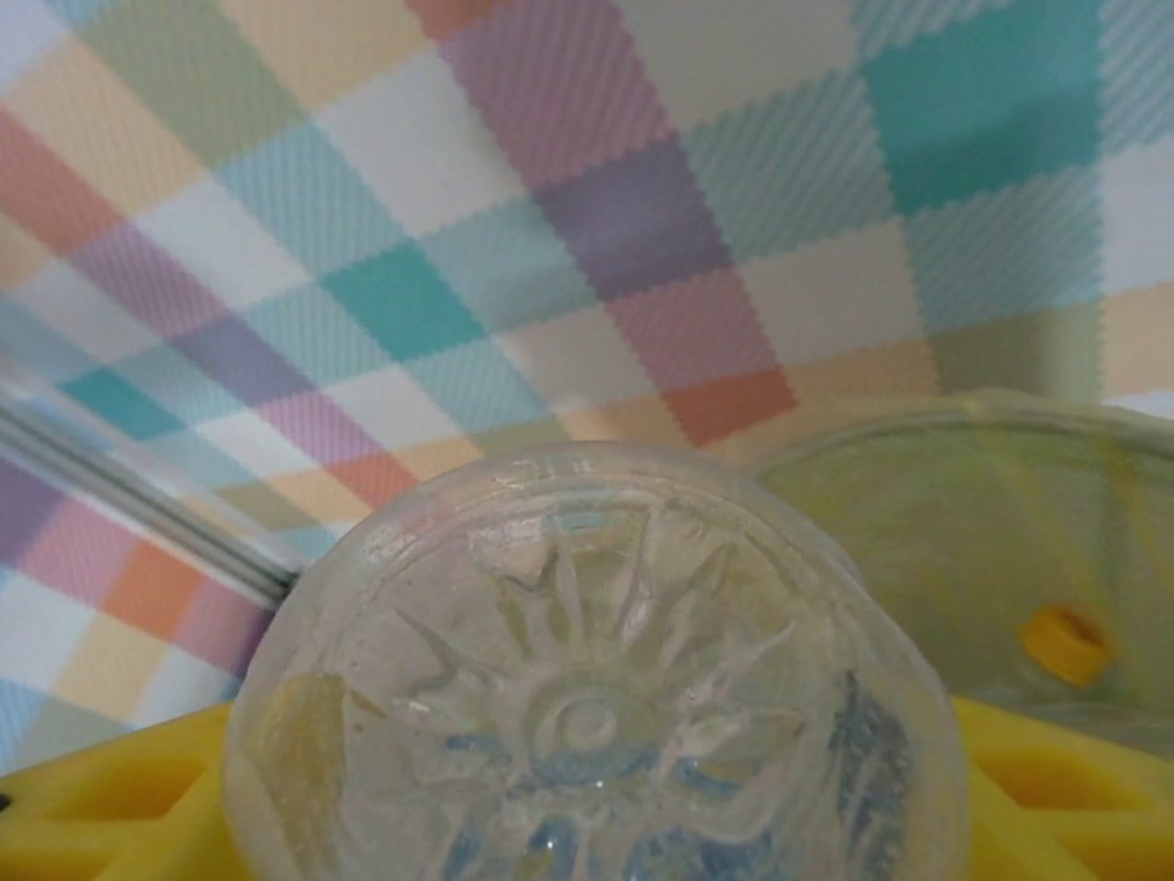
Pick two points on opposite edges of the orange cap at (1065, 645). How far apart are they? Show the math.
Actual span ~ 2.6 cm
Opposite edges: (1044, 668), (1089, 622)
Span in pixels = sqrt((1089 - 1044)**2 + (668 - 622)**2) = 64 px
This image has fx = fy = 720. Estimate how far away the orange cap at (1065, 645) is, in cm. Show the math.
Distance = focal length * actual span / span in pixels = 720 * 2.6 / 64 = 29.2 cm
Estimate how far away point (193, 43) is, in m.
0.36
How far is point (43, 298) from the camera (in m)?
0.55
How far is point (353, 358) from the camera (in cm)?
54.3
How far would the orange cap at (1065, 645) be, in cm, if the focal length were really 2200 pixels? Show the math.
Distance = focal length * actual span / span in pixels = 2200 * 2.6 / 64 = 89.4 cm
